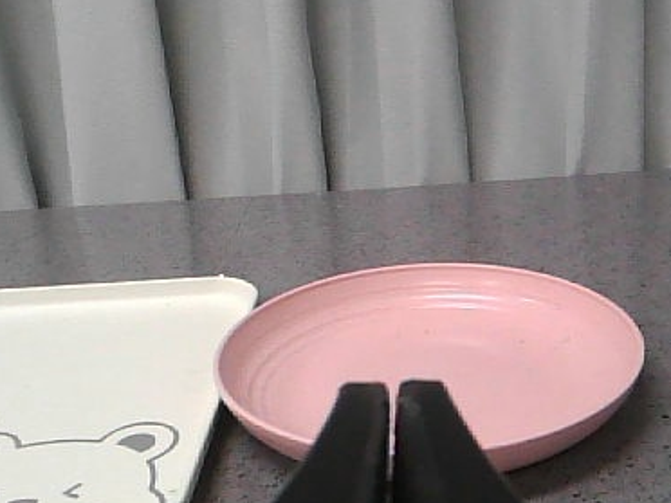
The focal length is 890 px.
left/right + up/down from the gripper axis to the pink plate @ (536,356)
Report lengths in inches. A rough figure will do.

It's 3 inches right and 6 inches down.

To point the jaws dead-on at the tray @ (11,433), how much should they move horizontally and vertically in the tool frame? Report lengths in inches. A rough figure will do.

Go 7 inches left and 6 inches down.

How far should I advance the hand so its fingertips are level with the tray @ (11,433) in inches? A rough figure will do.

Approx. 10 inches.

